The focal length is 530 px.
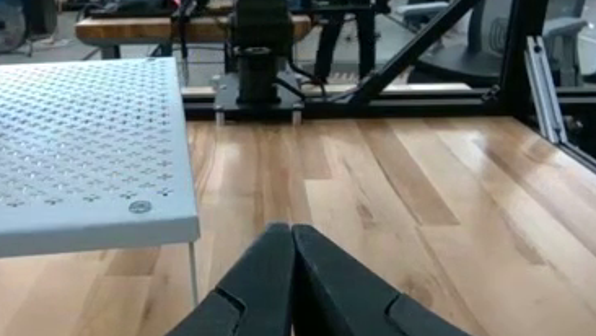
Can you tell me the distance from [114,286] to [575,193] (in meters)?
0.444

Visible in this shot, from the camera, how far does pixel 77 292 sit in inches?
14.55

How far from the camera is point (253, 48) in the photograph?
0.709 metres

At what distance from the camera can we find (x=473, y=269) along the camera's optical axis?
416mm

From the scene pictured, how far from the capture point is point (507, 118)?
30.16 inches

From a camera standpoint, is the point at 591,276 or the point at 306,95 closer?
the point at 591,276

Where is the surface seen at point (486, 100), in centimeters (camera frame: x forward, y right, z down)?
(77.1, 26.1, -9.5)

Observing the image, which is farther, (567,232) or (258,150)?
(258,150)

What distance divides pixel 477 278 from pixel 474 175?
0.195 metres

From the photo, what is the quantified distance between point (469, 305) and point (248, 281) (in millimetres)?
332

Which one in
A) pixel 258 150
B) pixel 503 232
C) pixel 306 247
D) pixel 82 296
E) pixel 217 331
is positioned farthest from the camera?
pixel 258 150

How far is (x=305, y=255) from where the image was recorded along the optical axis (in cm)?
9.2

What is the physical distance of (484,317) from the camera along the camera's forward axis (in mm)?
367

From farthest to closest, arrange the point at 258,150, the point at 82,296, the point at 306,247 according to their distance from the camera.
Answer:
the point at 258,150 > the point at 82,296 > the point at 306,247

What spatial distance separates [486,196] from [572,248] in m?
0.099

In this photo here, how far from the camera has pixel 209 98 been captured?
750 mm

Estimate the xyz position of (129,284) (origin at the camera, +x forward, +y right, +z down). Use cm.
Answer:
(38.0, -12.5, 8.6)

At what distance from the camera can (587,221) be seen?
494 millimetres

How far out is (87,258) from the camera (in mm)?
410

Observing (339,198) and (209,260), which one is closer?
(209,260)

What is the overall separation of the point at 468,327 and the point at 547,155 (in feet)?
1.146

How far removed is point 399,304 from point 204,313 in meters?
0.027

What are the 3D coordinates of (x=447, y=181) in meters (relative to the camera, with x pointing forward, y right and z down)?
(0.558, 0.150, 0.014)
